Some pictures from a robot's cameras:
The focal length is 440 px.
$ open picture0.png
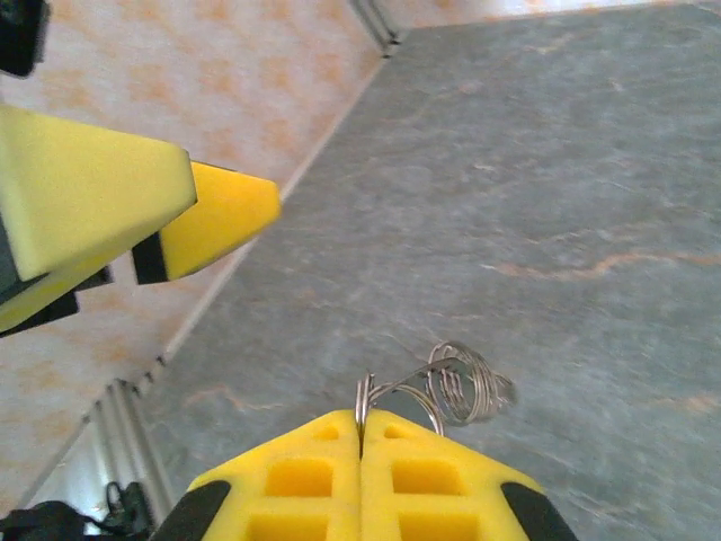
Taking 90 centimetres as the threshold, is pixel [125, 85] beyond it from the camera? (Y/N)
N
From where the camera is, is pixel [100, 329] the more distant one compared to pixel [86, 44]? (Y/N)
Y
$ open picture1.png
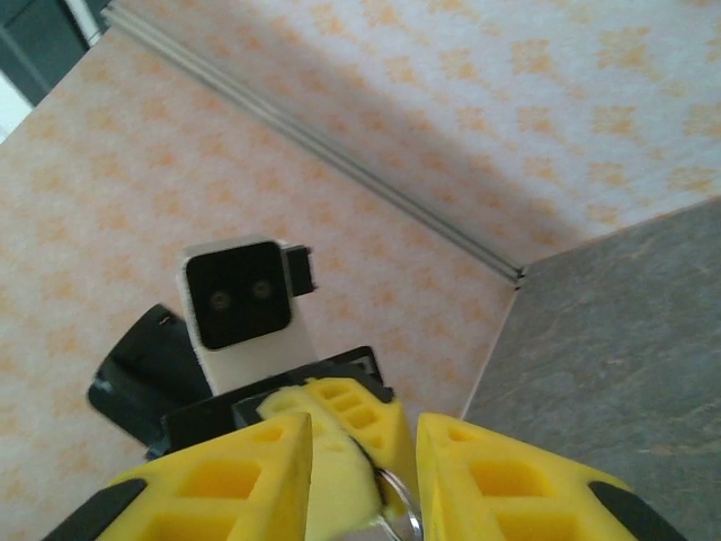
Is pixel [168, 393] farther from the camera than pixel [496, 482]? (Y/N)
Y
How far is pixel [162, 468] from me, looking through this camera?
6.7 centimetres.
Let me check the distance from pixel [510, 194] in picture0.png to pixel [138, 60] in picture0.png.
Estimated: 50.3 centimetres.
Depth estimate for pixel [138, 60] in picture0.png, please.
I'd estimate 57.0 centimetres.
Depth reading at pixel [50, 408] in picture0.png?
That's 65.6 centimetres.
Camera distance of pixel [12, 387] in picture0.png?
Close to 61.6 centimetres.
